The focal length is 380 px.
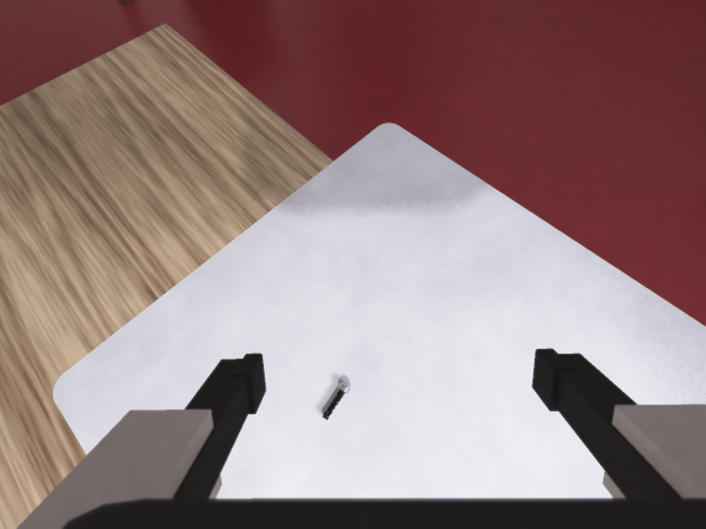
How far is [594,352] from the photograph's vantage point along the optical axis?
0.305 metres

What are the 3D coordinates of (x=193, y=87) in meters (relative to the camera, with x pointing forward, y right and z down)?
(0.465, -0.195, -0.217)

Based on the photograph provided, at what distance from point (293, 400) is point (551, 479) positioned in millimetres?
194

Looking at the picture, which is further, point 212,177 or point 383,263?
point 212,177

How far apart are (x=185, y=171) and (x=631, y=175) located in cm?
165.1

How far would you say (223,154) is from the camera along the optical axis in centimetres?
41.4

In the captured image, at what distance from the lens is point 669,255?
129.9 cm

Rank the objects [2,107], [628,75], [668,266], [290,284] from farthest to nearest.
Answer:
[628,75] → [668,266] → [2,107] → [290,284]

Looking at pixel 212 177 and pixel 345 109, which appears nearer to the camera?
pixel 212 177

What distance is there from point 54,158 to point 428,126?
1.431 m

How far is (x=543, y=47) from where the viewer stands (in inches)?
71.44

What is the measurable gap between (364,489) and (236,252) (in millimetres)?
226

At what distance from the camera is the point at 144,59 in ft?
1.617

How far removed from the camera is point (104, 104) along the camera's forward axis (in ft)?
1.498

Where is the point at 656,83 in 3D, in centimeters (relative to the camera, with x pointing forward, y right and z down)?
(167.8, 134.4, -80.1)

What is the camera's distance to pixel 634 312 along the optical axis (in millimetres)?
319

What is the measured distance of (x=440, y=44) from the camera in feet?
6.067
